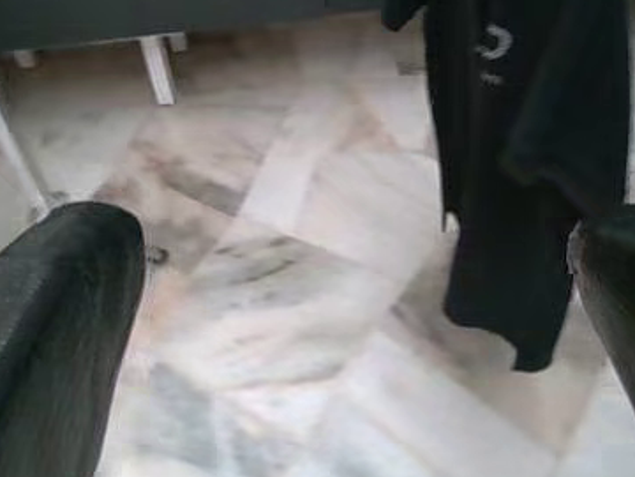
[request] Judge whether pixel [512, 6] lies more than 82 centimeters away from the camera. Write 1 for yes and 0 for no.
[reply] 0
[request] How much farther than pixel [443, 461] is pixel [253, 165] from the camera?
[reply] My estimate is 42.8 centimeters.
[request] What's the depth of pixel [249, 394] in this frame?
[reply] Estimated at 98.0 centimeters.
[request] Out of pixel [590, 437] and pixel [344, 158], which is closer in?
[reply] Pixel [590, 437] is closer.
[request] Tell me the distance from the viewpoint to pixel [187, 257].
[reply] 116.8 centimeters.
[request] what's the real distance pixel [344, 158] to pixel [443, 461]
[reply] Somewhere around 60.2 centimeters.
